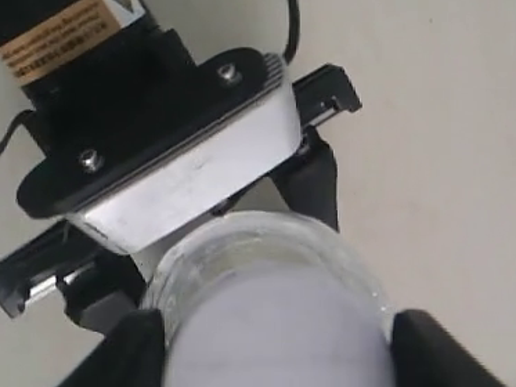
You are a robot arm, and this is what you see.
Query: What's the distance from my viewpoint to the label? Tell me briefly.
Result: Approximately 24.4 cm.
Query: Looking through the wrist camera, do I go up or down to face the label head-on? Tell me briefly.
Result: Up, in the image.
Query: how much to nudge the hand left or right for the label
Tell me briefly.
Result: Just about 5.6 cm to the left.
